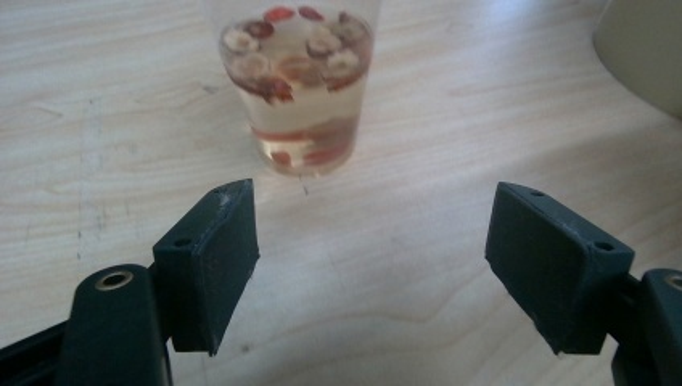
What's the depth to the surface at [655, 246]? Reply in plain English. Answer: 15.0 centimetres, roughly.
How far back from the lens is the surface at [324, 219]? Reply in plain English. Answer: 15.6 centimetres from the camera.
which of the surface at [253, 73] and the surface at [60, 190] does the camera see from farther away
Reply in plain English. Answer: It's the surface at [60, 190].
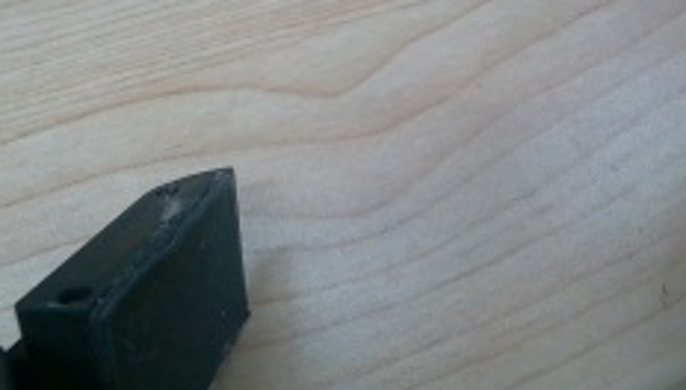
What's the depth to the surface at [533, 332]? Reply in plain English. Answer: 9.9 centimetres, roughly.
How far back from the lens is the surface at [471, 96]? Reply in plain English. Answer: 11.9 centimetres from the camera.
which of the surface at [329, 16] and the surface at [223, 267] does the camera see from farther away
Reply in plain English. Answer: It's the surface at [329, 16].
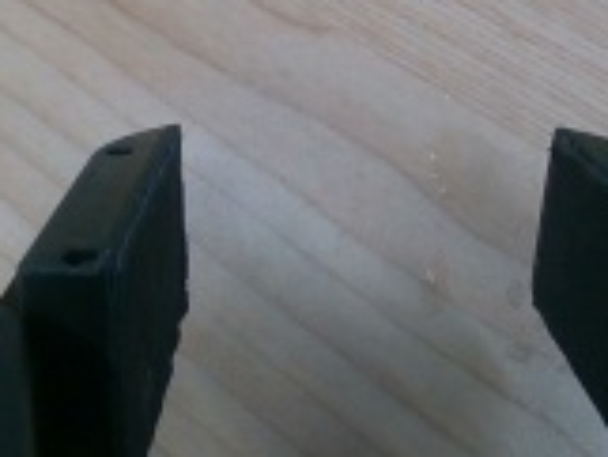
What's the depth to the surface at [500, 88]? Reply in plain English. Answer: 13.9 centimetres, roughly.
How far back from the lens is the surface at [100, 315]? Reply in plain English. Answer: 6.9 centimetres from the camera.
which of the surface at [553, 217] and the surface at [277, 383] does the camera see from farther away
Reply in plain English. Answer: It's the surface at [277, 383].
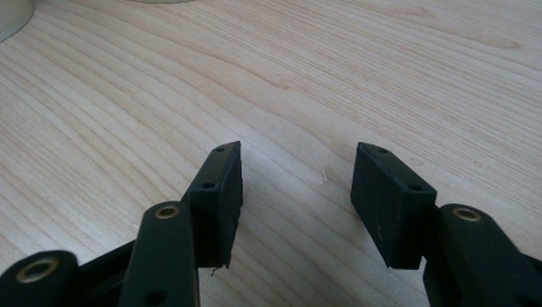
What's the depth to the surface at [69, 267]? Reply in plain English. Answer: 5.2 centimetres, roughly.
How far back from the lens is the surface at [339, 23]? Reply in plain English. Answer: 15.7 centimetres from the camera.
which of the surface at [56, 137] and the surface at [96, 40] does the camera see from farther away
Reply in plain English. Answer: It's the surface at [96, 40].
